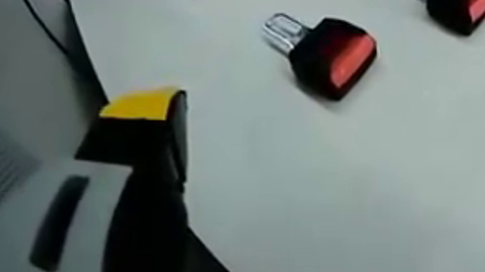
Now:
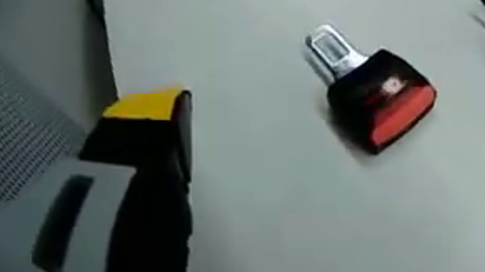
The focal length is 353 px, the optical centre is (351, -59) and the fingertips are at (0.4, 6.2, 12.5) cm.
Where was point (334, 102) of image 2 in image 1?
[294, 66]
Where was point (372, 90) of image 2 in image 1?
[322, 45]
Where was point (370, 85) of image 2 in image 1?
[320, 42]
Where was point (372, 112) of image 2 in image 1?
[328, 61]
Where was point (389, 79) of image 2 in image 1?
[333, 34]
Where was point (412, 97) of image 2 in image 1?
[357, 47]
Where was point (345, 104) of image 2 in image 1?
[304, 63]
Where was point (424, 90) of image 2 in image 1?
[365, 40]
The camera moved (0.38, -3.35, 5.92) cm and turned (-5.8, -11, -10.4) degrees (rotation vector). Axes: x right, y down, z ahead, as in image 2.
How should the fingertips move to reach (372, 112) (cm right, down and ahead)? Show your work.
Same point in image 1: (328, 61)
Lens distortion: too large to triangulate
Estimated depth ~ 16.6 cm
Right of the camera ~ 1.1 cm
Down from the camera ~ 8.8 cm
From the fingertips = (right, down, depth) - fingertips = (1.1, 8.8, 16.6) - (0.4, 6.2, 12.5) = (0.7, 2.6, 4.1) cm
Between the fingers? no
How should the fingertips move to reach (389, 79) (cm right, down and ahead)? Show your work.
Same point in image 1: (333, 34)
Lens distortion: small
Without the rotation = (333, 34) rotated by (5.8, 11, 10.4) degrees = (387, -2)
Shift in y = -2 - 79 = -81 px
Pixels from centre = -2 - (-59) = 57 px
Depth = (focal length * move down - pixels from centre * move ahead) / shift = (353 * (-3.35) - 57 * 5.92) / (-81) = (-1182.55 - 337.44) / (-81) = -1519.99 / (-81) = 18.8 cm
Right of the camera ~ 2.1 cm
Down from the camera ~ 7.8 cm
From the fingertips = (right, down, depth) - fingertips = (2.1, 7.8, 18.8) - (0.4, 6.2, 12.5) = (1.7, 1.6, 6.3) cm
Between the fingers? no
